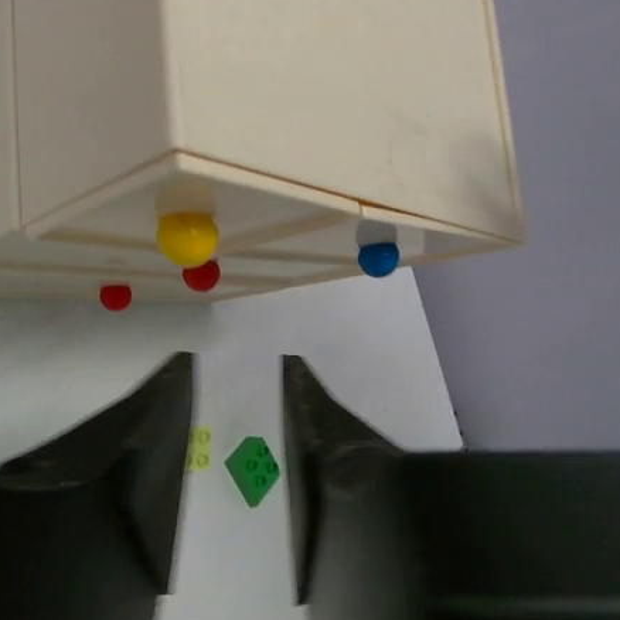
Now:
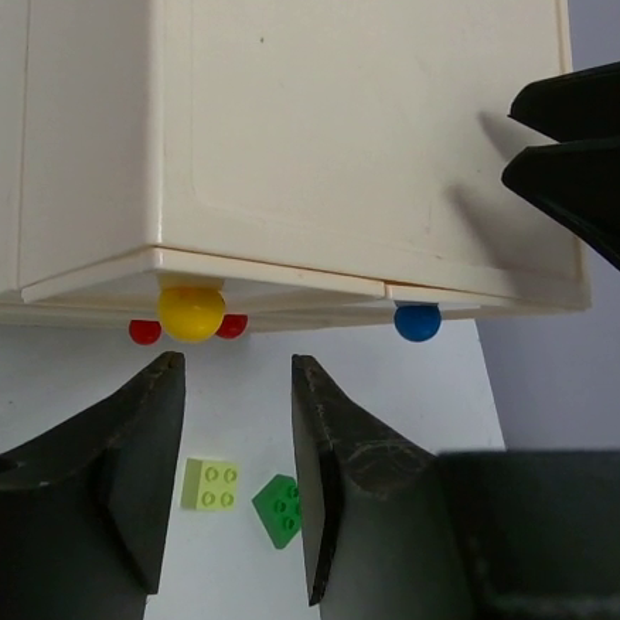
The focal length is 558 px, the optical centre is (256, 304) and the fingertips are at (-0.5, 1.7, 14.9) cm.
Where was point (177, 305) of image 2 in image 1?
[177, 229]
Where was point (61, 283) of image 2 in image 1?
[73, 211]
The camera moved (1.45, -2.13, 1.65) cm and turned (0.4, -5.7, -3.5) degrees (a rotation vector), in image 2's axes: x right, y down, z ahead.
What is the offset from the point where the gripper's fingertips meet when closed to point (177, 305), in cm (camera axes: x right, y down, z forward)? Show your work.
Match in image 1: (177, 229)
Lens distortion: small
Without the rotation = (177, 229) rotated by (-0.4, 5.7, 3.5) degrees = (238, 231)
Parallax in y = 231 - 305 = -74 px
Pixels from centre = 231 - 304 = -73 px
Depth = (focal length * move down - pixels from centre * move ahead) / parallax = (558 * (-2.13) - (-73) * 1.65) / (-74) = (-1188.54 - (-120.45)) / (-74) = -1068.09 / (-74) = 14.4 cm
Right of the camera = (x - centre x) * depth / focal length = (177 - 256) * 14.4 / 558 = -2.0 cm
Down from the camera = (y - centre y) * depth / focal length = (305 - 304) * 14.4 / 558 = 0.0 cm
From the fingertips = (right, down, depth) - fingertips = (-2.0, 0.0, 14.4) - (-0.5, 1.7, 14.9) = (-1.5, -1.7, -0.5) cm
Between the fingers? maybe
